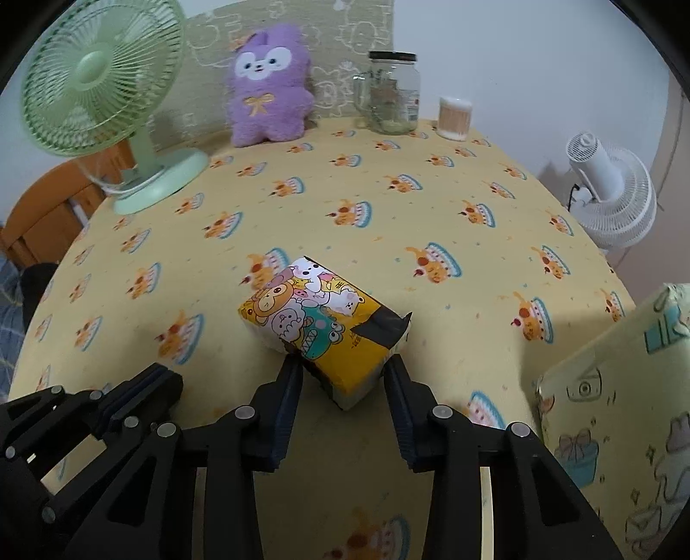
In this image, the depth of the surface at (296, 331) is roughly 11.1 cm.
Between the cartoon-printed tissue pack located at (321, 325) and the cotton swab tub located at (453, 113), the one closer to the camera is the cartoon-printed tissue pack.
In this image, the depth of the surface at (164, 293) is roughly 17.4 cm.
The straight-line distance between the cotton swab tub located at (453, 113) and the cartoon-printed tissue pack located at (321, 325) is 41.5 cm.
